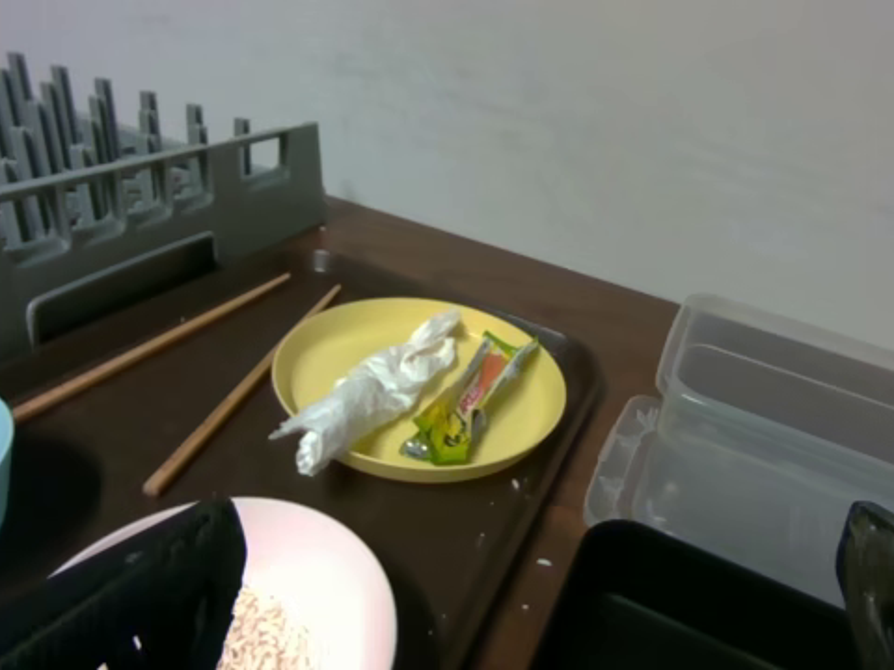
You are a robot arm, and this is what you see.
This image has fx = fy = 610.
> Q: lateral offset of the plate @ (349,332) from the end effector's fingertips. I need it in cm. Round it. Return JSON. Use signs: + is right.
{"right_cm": -13}
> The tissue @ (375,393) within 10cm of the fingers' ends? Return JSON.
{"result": false}
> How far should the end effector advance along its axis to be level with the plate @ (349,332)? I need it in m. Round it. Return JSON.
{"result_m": 0.32}
